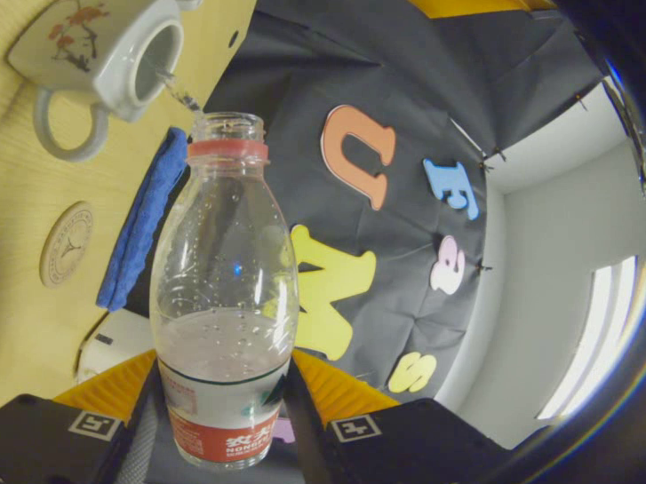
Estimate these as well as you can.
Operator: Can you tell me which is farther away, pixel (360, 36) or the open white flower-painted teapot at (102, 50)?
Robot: Pixel (360, 36), it's more distant.
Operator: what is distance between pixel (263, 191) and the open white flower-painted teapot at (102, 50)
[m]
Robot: Somewhere around 0.083 m.
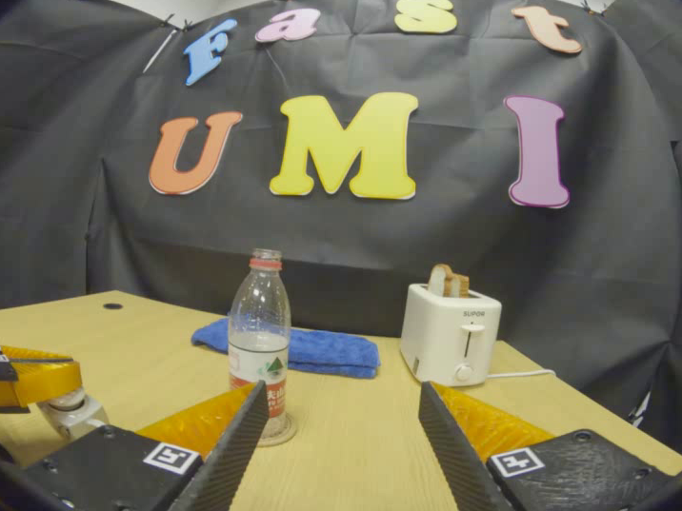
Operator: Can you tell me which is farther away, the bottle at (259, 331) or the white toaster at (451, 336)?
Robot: The white toaster, it's more distant.
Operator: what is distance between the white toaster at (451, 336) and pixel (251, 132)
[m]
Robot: Somewhere around 0.740 m.
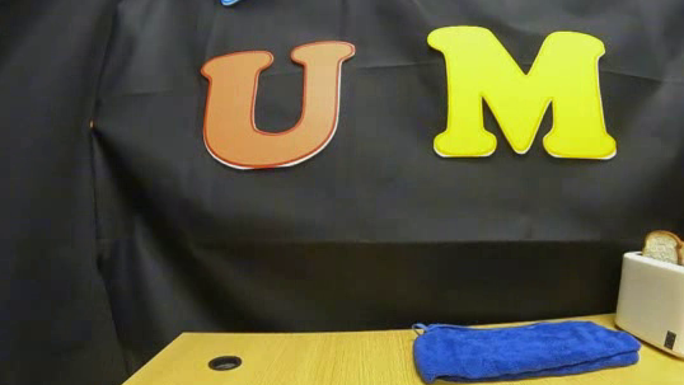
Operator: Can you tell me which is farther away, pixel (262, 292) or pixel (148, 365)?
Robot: Pixel (262, 292), it's more distant.
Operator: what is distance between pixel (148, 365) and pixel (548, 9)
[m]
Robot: Somewhere around 1.005 m.
